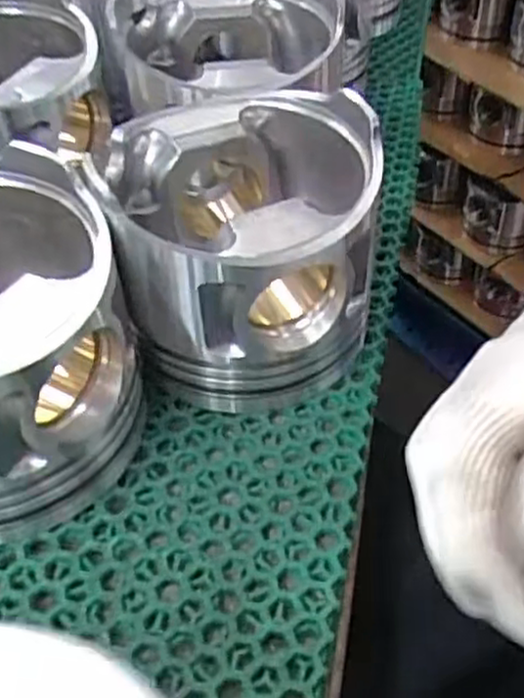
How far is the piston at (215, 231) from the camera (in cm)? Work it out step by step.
Edge pixels: (231, 96), (231, 412)
Real size ≈ 13.6 cm
Size in pixels = 412 - 96 = 316 px
Focal length ≈ 730 px
Distance = focal length × real size / size in pixels = 730 × 13.6 / 316 = 31.4 cm
